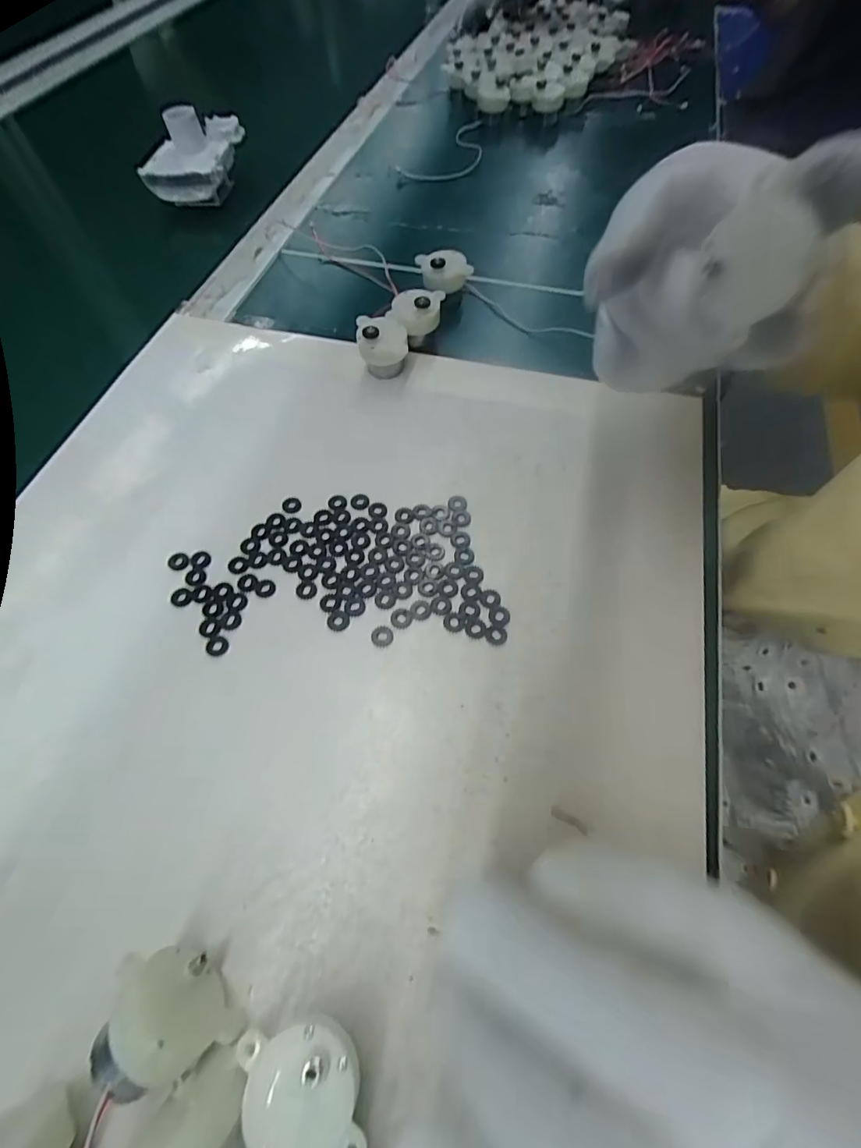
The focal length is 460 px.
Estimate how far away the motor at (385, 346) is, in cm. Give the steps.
Endpoints: (388, 314), (388, 379)
Physical size ≈ 4.3 cm
Size in the image = 379 − 314 = 65 px
Depth = focal length × physical size ÷ size in the image = 460 × 4.3 ÷ 65 = 30.4 cm
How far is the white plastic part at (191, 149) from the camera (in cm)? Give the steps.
Endpoints: (193, 105), (167, 202)
Physical size ≈ 9.0 cm
Size in the image = √((193 − 167)² + (202 − 105)²) = 100 px
Depth = focal length × physical size ÷ size in the image = 460 × 9.0 ÷ 100 = 41.4 cm
